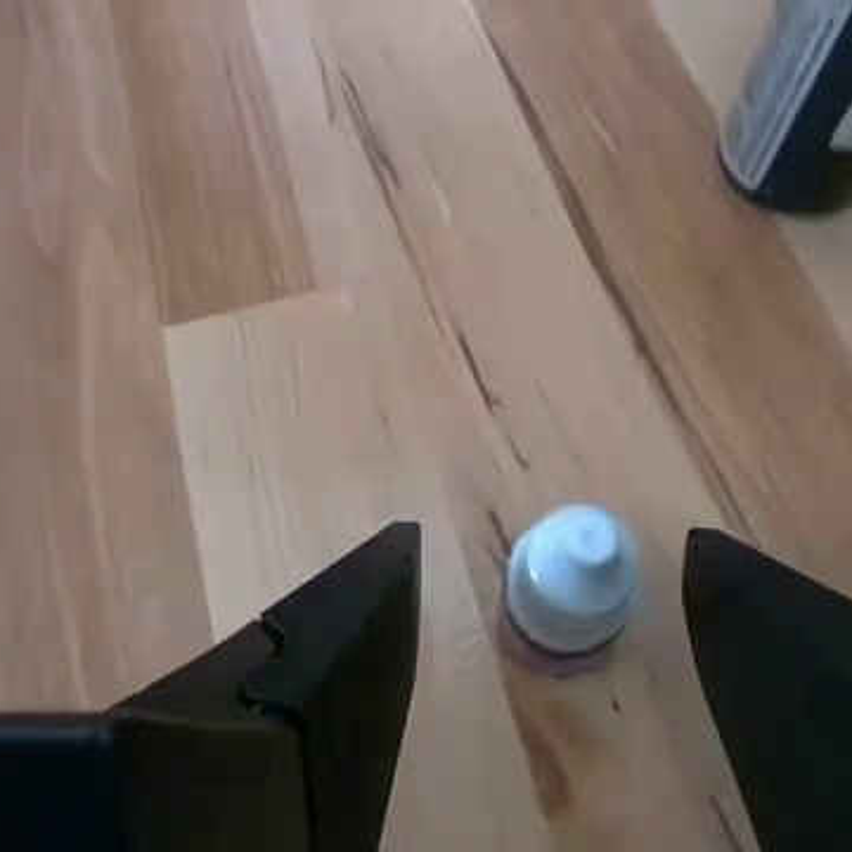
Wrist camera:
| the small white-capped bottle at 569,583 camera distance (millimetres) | 87 |
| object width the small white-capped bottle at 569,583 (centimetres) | 1.7 |
